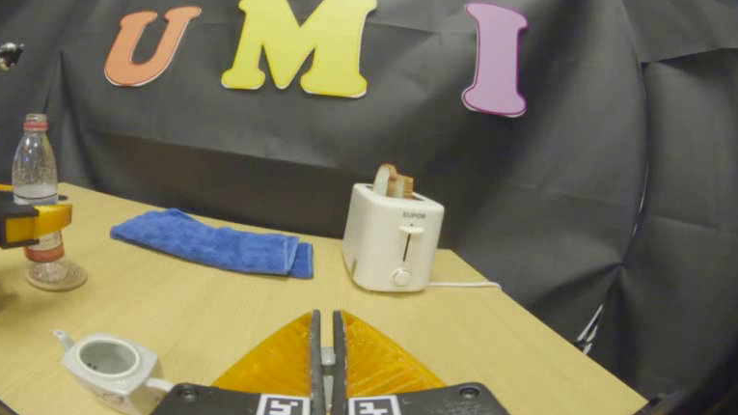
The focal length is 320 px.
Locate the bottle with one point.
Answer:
(35, 174)

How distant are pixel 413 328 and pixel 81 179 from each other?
3.390ft

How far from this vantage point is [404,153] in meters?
0.687

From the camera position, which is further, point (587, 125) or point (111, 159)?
point (111, 159)

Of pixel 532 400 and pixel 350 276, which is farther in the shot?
pixel 350 276

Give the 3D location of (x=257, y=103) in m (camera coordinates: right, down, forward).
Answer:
(-0.256, -0.278, 0.676)

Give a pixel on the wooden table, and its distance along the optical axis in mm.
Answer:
[211,314], 327 mm

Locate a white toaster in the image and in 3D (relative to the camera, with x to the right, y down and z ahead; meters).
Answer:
(394, 238), at (0.038, 0.052, 0.469)

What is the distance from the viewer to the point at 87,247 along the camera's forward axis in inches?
14.66

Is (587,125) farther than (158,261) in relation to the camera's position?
Yes

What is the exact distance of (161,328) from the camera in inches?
10.35

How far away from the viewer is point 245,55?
65.2cm

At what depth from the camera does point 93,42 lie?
54.6cm

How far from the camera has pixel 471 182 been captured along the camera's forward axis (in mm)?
702

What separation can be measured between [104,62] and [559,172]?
124.8 cm

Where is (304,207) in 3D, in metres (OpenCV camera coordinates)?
(-0.150, -0.002, 0.735)

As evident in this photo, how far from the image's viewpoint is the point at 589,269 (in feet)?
2.054

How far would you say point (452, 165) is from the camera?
69.2 cm

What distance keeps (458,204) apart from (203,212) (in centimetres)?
64.0

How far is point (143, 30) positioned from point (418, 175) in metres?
0.894

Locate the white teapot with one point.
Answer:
(110, 367)
